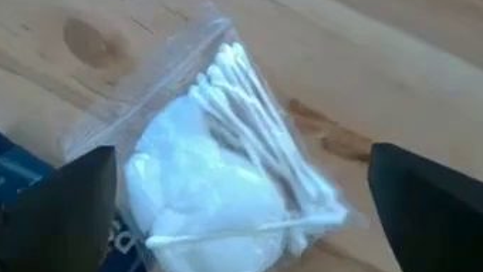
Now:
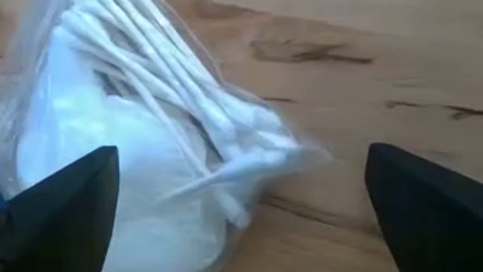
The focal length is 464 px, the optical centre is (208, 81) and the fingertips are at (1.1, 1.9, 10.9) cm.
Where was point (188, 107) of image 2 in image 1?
[284, 173]
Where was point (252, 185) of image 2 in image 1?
[320, 233]
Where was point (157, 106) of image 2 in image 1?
[261, 167]
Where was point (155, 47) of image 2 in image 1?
[267, 128]
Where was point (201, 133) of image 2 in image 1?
[286, 190]
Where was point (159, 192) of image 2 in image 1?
[258, 224]
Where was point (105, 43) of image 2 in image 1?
[233, 115]
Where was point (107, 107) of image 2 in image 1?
[226, 159]
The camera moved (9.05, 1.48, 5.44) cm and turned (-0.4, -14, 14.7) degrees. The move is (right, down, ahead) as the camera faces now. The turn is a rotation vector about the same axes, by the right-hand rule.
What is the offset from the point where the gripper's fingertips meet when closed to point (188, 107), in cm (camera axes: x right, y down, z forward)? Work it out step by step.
Same point in image 1: (284, 173)
Lens distortion: small
Corrected for the turn = (284, 173) rotated by (0.4, 14, -14.7) degrees = (429, 138)
Disparity in x = 429 - 188 = 241 px
Pixels from centre = 429 - 208 = 221 px
Depth = (focal length * move right - pixels from centre * move ahead) / disparity = (464 * 9.05 - 221 * 5.44) / 241 = (4199.2 - 1202.24) / 241 = 2996.96 / 241 = 12.4 cm
Right of the camera = (x - centre x) * depth / focal length = (188 - 208) * 12.4 / 464 = -0.5 cm
Down from the camera = (y - centre y) * depth / focal length = (107 - 81) * 12.4 / 464 = 0.7 cm
From the fingertips = (right, down, depth) - fingertips = (-0.5, 0.7, 12.4) - (1.1, 1.9, 10.9) = (-1.6, -1.2, 1.5) cm
Between the fingers? no
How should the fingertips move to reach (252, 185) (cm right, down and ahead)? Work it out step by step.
Same point in image 1: (320, 233)
Lens distortion: small
Corrected for the turn = (320, 233) rotated by (0.4, 14, -14.7) degrees = (489, 193)
Disparity in x = 489 - 252 = 237 px
Pixels from centre = 489 - 208 = 281 px
Depth = (focal length * move right - pixels from centre * move ahead) / disparity = (464 * 9.05 - 281 * 5.44) / 237 = (4199.2 - 1528.64) / 237 = 2670.56 / 237 = 11.3 cm
Right of the camera = (x - centre x) * depth / focal length = (252 - 208) * 11.3 / 464 = 1.1 cm
Down from the camera = (y - centre y) * depth / focal length = (185 - 81) * 11.3 / 464 = 2.5 cm
From the fingertips = (right, down, depth) - fingertips = (1.1, 2.5, 11.3) - (1.1, 1.9, 10.9) = (0.0, 0.6, 0.4) cm
Between the fingers? yes
